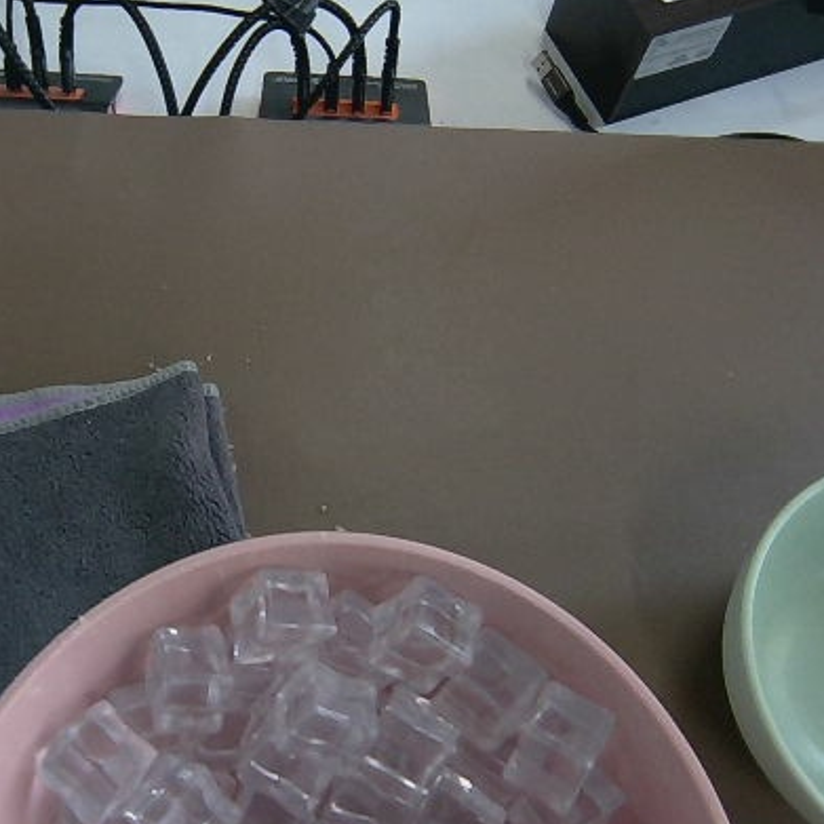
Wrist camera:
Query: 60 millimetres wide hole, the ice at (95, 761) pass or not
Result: Yes.
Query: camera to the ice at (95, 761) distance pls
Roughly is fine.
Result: 28 centimetres.
